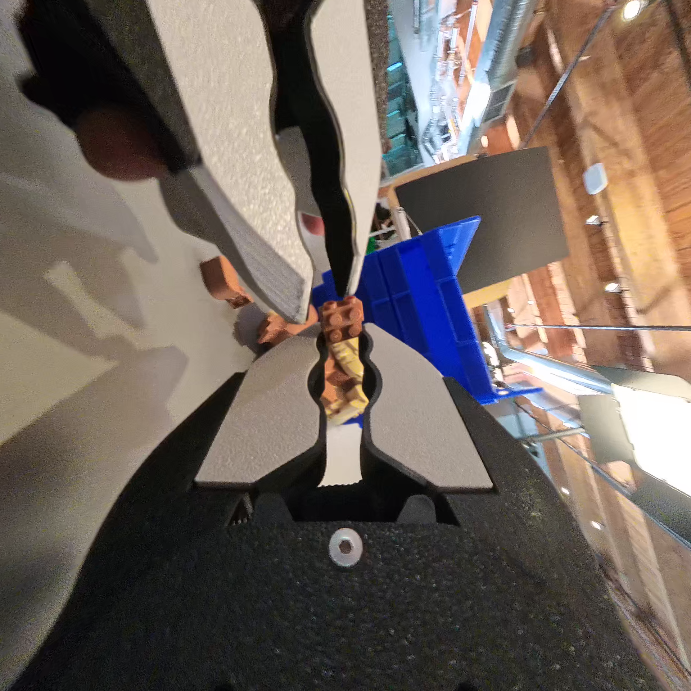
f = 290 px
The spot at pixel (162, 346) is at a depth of 14.5 centimeters.
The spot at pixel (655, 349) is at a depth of 285.6 centimeters.
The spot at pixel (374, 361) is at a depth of 10.2 centimeters.
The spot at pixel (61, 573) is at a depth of 8.7 centimeters.
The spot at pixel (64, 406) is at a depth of 10.0 centimeters.
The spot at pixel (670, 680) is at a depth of 406.5 centimeters.
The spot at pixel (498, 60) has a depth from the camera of 325.3 centimeters.
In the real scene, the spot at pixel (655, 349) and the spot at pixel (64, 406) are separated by 418.6 centimeters, point to point.
